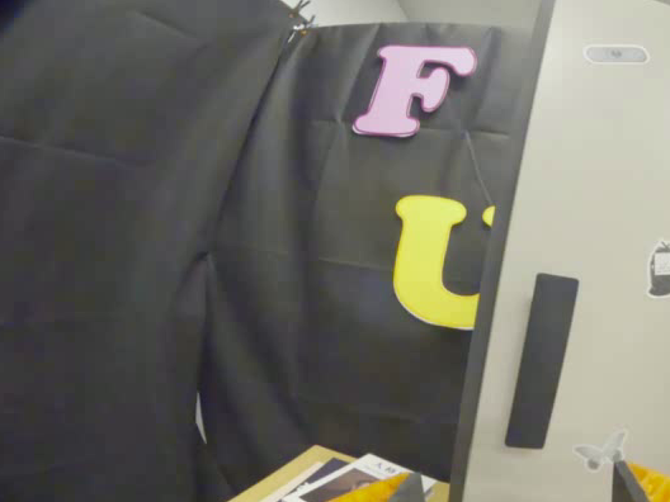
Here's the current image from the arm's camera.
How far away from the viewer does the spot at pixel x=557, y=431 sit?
0.319 metres.
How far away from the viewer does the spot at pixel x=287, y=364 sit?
1.053 metres.
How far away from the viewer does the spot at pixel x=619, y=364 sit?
0.299 metres.
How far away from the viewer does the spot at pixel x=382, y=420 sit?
0.935 metres.
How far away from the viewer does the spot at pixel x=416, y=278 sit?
0.910 metres.
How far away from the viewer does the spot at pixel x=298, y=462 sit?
0.940 metres.
